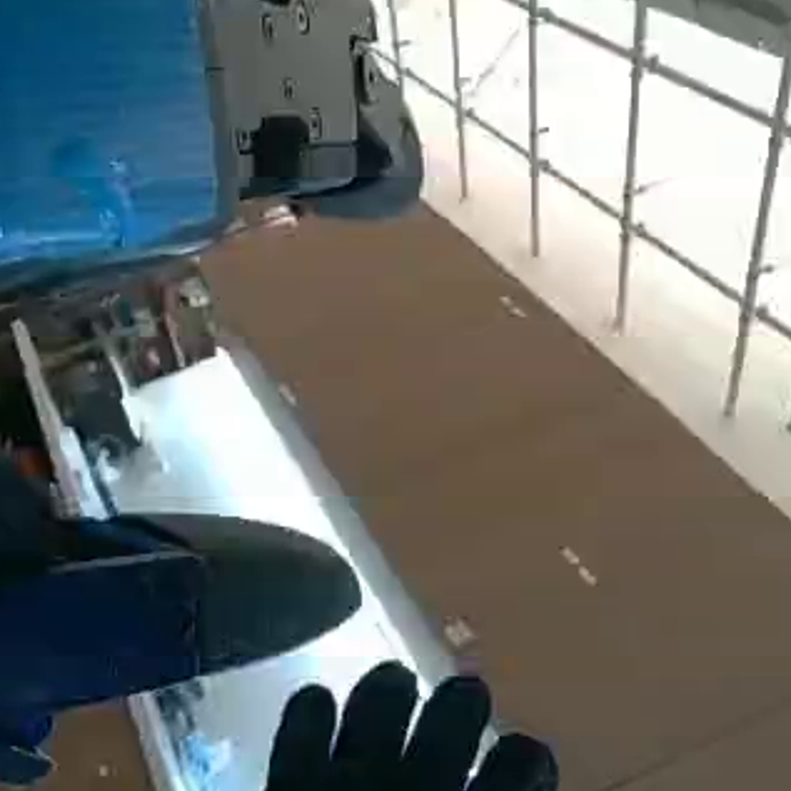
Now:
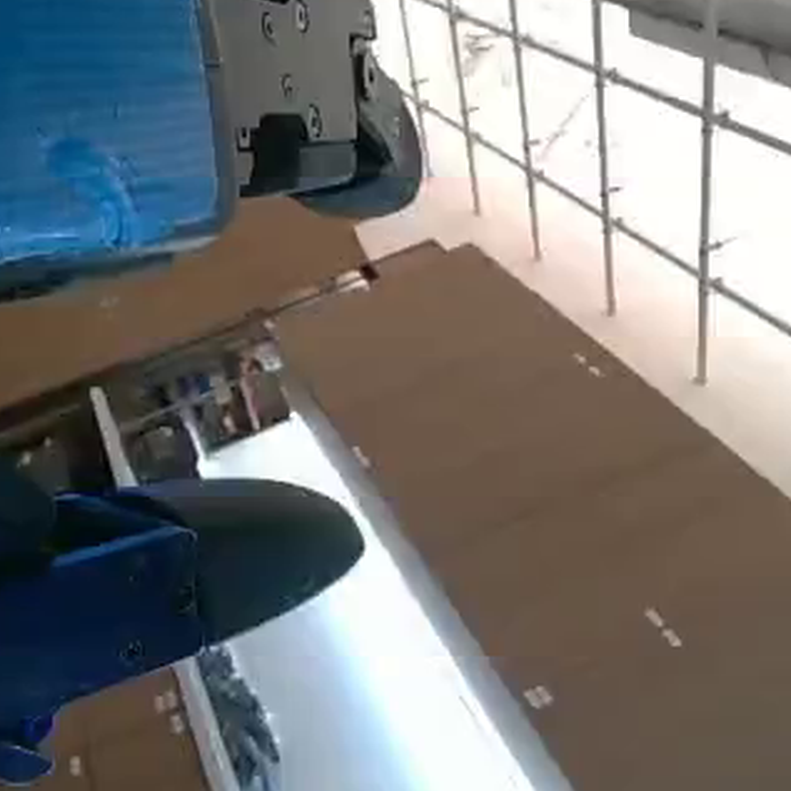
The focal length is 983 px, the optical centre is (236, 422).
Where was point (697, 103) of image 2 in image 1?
[627, 46]
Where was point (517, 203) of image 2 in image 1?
[447, 142]
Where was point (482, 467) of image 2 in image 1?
[408, 407]
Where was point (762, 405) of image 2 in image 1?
[677, 349]
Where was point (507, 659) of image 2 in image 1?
[428, 597]
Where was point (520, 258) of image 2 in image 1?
[448, 198]
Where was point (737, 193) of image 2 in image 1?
[661, 138]
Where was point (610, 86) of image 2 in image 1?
[542, 24]
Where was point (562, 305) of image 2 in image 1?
[488, 246]
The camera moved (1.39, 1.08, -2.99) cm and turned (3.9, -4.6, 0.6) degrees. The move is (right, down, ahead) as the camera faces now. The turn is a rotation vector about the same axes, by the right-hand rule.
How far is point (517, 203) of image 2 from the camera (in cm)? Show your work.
Same point in image 1: (447, 142)
Lens distortion: small
With the camera's turn undone = (447, 142) rotated by (-3.9, 4.6, -0.6) degrees = (524, 206)
Parallax in x = 524 - 517 = 7 px, too small to triangulate
Depth ≈ 414.9 cm
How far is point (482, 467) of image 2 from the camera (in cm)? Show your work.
Same point in image 1: (408, 407)
Lens distortion: small
With the camera's turn undone = (408, 407) rotated by (-3.9, 4.6, -0.6) degrees = (491, 472)
Parallax in x = 491 - 482 = 9 px, too small to triangulate
Depth ≈ 287.7 cm
